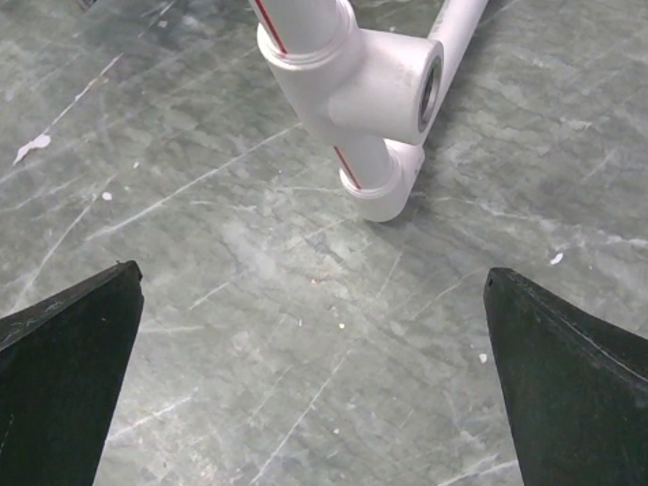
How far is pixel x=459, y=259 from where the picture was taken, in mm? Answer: 335
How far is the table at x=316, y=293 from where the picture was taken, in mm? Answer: 349
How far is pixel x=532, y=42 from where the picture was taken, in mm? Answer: 366
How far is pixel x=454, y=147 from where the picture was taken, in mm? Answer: 356
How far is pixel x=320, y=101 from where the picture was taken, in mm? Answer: 208
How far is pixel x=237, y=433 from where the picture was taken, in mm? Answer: 335
